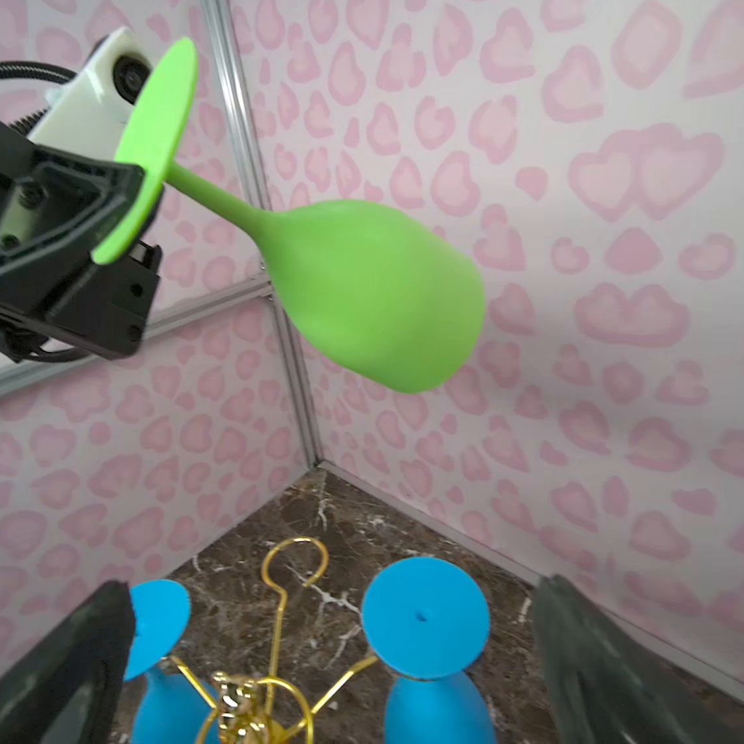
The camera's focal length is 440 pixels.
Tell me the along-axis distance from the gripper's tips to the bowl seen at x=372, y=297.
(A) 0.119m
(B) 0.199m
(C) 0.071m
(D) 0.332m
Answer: A
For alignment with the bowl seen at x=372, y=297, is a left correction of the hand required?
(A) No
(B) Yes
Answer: A
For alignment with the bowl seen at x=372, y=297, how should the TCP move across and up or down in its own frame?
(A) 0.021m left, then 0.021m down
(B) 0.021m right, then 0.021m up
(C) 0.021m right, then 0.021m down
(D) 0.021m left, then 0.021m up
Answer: B
